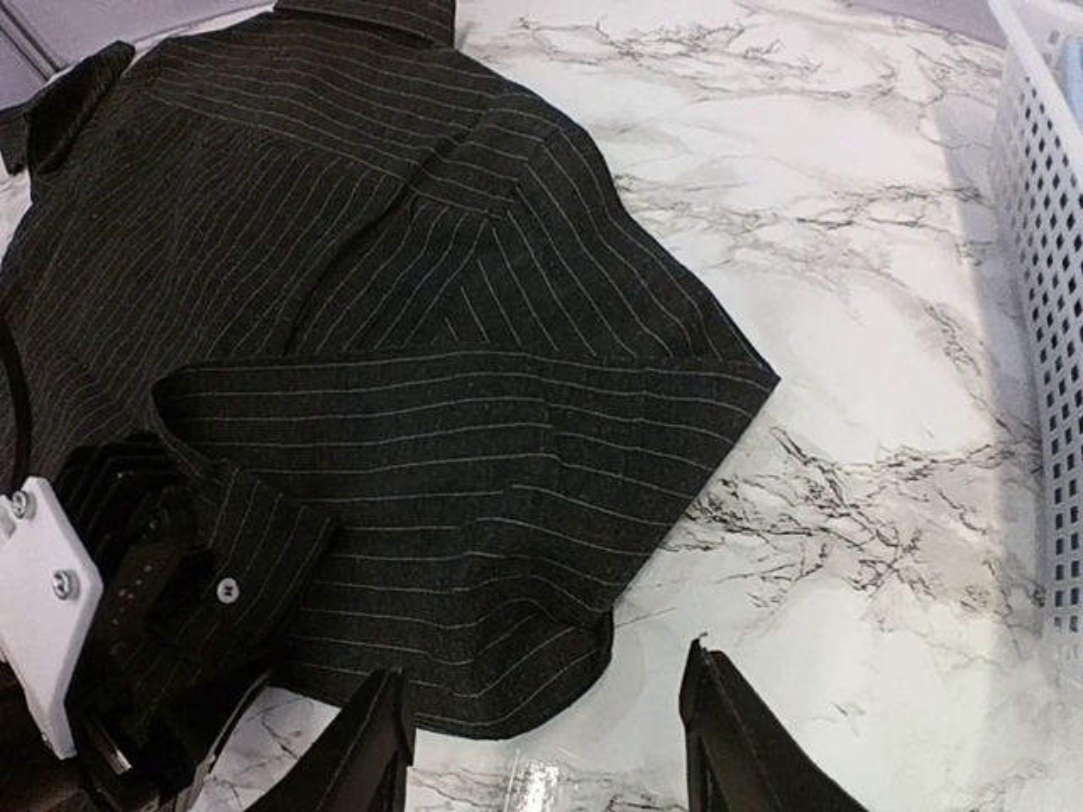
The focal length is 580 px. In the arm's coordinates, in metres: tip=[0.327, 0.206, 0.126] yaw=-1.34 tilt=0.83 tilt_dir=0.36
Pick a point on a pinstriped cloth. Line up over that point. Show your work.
Pinstriped cloth: at (317, 252)
Where the gripper would land: (577, 656)
Error right in the image ≈ -0.120 m
Error up in the image ≈ 0.183 m
Image right, in the arm's axes = (cos(yaw), sin(yaw)) = (cos(-1.34), sin(-1.34)) = (0.229, -0.973)
Image up, in the arm's axes = (-sin(yaw), cos(yaw)) = (0.973, 0.229)
Move = error right * image right + error up * image up = -0.120 * (0.229, -0.973) + 0.183 * (0.973, 0.229) = (0.151, 0.159) m
New position = tip + move = (0.327, 0.206) + (0.151, 0.159) = (0.478, 0.365) m
Length of the move = sqrt(0.151^2 + 0.159^2) = 0.219 m
Lined up before the move (within 0.02 m)? 0.219 >= 0.02, so no
